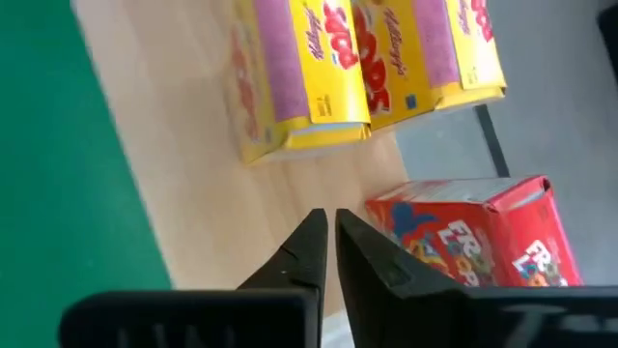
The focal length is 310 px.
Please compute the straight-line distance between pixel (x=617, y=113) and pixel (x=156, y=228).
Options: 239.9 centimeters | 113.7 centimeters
239.9 centimeters
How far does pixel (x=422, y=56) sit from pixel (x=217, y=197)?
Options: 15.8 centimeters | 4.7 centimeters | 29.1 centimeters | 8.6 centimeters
15.8 centimeters
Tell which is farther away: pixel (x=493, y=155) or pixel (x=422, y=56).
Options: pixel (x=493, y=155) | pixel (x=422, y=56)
pixel (x=493, y=155)
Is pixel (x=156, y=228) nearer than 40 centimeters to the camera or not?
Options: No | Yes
Yes
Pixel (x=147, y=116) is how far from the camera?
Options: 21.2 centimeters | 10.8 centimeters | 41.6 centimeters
21.2 centimeters
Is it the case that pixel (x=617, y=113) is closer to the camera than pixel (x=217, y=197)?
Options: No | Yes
No
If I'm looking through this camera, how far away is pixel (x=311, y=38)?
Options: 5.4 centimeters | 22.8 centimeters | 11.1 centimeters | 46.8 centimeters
11.1 centimeters
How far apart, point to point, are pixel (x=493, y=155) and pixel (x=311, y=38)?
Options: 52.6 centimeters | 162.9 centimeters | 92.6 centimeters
162.9 centimeters
